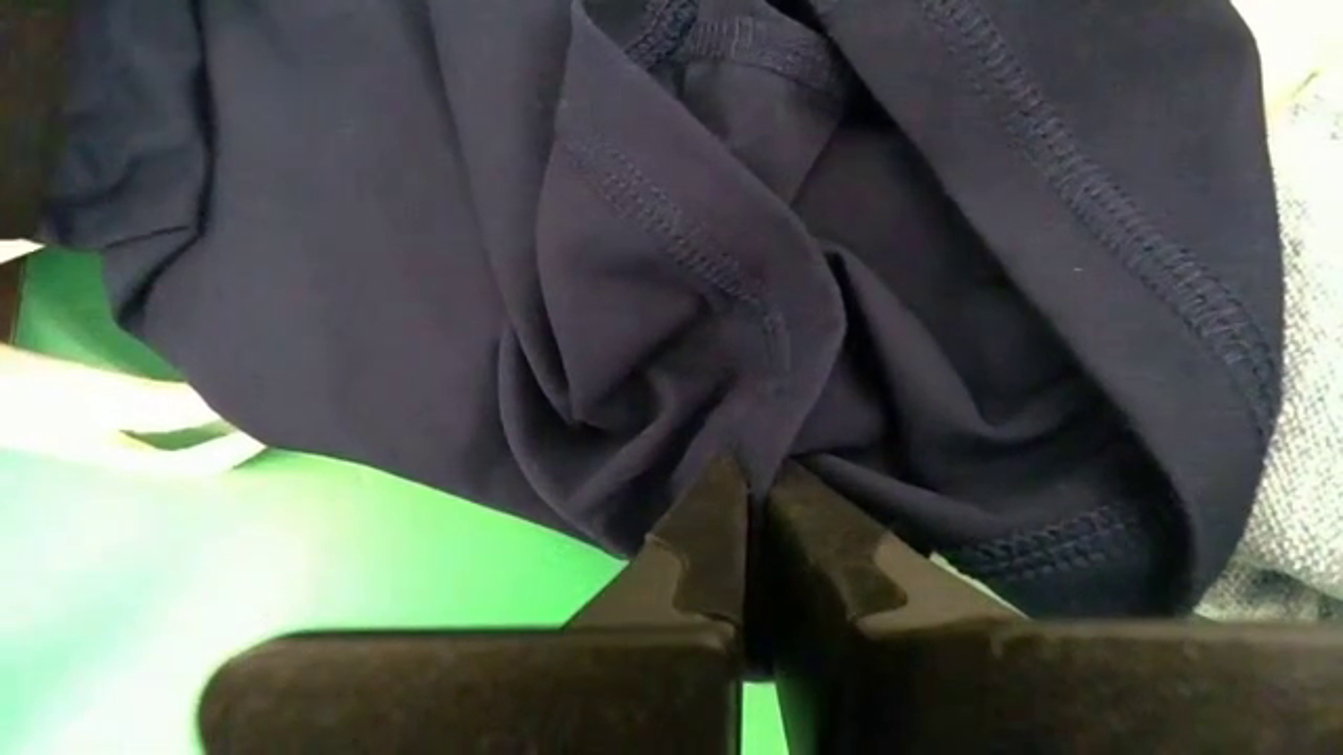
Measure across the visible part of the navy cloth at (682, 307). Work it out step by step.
True size ~ 21.3 cm
Endpoints: (116, 307), (1278, 307)
Apparent size = 1278 - 116 = 1162 px
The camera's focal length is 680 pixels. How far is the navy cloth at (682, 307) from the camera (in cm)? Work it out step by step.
Distance from the camera = focal length * true size / apparent size = 680 * 21.3 / 1162 = 12.5 cm
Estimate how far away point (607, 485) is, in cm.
11.7
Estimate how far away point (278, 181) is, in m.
0.143
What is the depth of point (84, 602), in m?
0.172
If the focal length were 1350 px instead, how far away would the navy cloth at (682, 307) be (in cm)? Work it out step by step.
Distance from the camera = focal length * true size / apparent size = 1350 * 21.3 / 1162 = 24.7 cm
